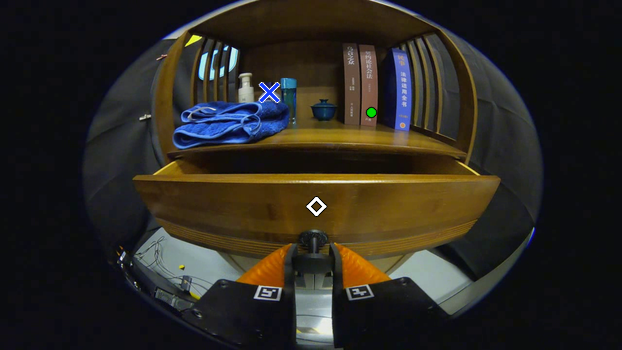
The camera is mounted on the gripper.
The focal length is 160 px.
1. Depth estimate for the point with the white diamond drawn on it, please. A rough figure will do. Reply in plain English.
The camera sees the point with the white diamond drawn on it at a depth of 0.12 m.
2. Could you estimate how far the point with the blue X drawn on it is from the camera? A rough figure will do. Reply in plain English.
Looking through the camera, the point with the blue X drawn on it is about 0.35 m away.
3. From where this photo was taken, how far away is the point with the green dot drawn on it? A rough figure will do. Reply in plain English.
The z-distance from the camera to the point with the green dot drawn on it is 0.32 m.
